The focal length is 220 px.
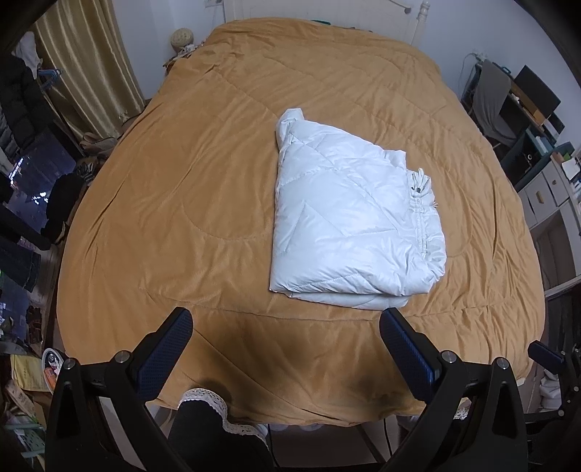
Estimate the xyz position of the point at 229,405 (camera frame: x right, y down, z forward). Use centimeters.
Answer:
(-10.2, 29.1, 31.6)

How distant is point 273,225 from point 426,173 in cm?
46.4

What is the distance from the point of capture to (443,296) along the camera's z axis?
1.326 feet

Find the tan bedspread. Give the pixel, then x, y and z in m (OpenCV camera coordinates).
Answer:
[182,200], at (-0.246, -0.103, 0.484)

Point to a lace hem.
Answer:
(214, 403)

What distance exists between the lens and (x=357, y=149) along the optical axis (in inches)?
15.86

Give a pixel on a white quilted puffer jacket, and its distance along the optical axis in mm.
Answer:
(349, 214), 347 mm

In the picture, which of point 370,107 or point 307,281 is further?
point 370,107

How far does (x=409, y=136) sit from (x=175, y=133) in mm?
746

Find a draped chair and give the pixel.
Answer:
[491, 100]

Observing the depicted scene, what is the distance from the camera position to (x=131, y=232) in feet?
1.455

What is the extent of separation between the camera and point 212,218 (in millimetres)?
466

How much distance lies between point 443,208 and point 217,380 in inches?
25.76

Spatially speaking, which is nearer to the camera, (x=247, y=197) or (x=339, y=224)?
(x=339, y=224)

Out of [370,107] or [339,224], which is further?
[370,107]

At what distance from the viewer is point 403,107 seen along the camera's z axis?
0.677 meters

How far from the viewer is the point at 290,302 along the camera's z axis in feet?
1.313

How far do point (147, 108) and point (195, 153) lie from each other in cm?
41.9

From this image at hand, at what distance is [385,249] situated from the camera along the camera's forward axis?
327 mm

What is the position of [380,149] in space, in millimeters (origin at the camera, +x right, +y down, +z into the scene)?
(194, -196, 405)

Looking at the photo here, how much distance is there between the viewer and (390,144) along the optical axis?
575mm
